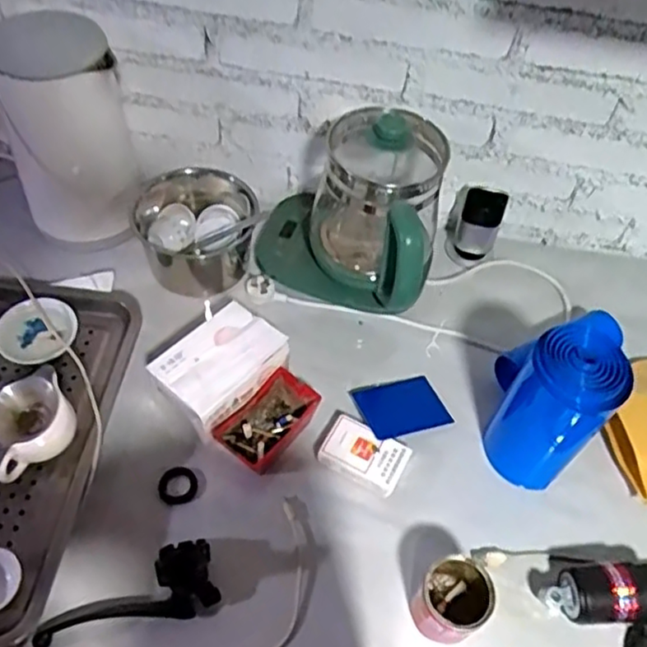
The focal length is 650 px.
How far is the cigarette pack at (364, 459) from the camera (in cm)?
70.3
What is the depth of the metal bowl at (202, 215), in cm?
83.2
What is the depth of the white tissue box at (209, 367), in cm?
72.4
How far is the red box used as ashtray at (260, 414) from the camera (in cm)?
71.8
